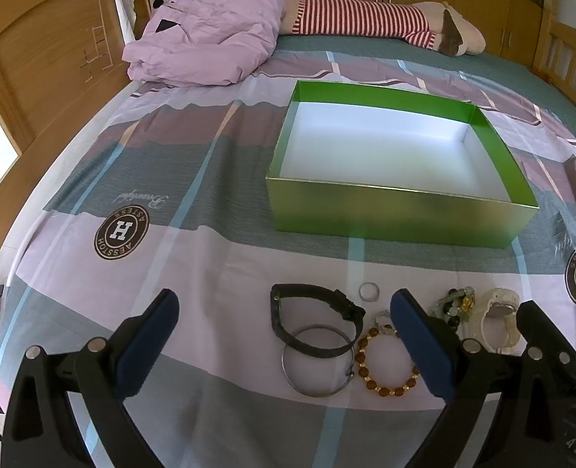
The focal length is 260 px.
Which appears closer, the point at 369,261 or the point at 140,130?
the point at 369,261

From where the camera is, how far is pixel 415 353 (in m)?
0.085

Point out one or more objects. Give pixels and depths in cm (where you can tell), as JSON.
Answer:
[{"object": "black watch", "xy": [313, 321], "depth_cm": 21.1}, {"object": "white watch", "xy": [499, 319]}, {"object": "metal bangle", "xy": [318, 361]}, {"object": "small ring", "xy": [369, 291]}, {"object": "amber bead bracelet", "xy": [386, 365]}, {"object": "empty green box", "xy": [398, 214], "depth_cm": 21.6}]

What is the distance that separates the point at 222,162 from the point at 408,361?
0.303 metres

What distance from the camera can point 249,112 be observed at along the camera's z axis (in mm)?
407

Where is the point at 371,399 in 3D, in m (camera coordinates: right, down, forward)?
(0.065, 0.130, 0.168)

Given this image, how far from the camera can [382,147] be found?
1.093 feet

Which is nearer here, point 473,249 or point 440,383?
point 440,383

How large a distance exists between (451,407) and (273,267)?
20.4 cm

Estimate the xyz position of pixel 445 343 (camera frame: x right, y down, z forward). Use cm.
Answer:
(5.2, 3.7, 7.0)

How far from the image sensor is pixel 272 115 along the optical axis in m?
0.396

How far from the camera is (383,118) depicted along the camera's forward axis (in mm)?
339

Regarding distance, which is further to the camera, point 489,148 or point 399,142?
point 399,142

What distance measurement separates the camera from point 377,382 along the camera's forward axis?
17.5cm

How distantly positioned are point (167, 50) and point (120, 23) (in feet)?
0.849

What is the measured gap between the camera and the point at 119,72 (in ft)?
1.611

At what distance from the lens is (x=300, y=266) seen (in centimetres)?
24.1

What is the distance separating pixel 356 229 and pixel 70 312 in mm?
326
